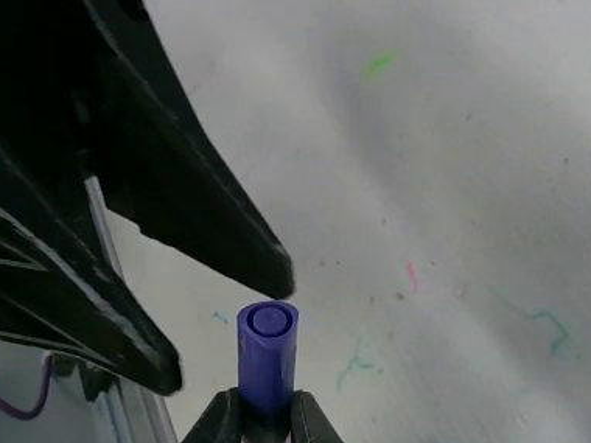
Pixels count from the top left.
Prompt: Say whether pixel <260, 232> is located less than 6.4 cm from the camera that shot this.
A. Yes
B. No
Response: B. No

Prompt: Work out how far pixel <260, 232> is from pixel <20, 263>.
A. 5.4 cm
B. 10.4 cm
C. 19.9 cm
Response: A. 5.4 cm

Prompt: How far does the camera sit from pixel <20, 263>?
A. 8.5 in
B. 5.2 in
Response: B. 5.2 in

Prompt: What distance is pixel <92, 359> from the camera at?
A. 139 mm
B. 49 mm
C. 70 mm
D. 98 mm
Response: A. 139 mm

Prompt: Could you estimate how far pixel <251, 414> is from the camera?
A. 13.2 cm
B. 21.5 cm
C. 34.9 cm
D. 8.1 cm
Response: A. 13.2 cm

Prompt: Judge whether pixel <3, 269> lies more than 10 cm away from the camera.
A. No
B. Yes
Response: B. Yes

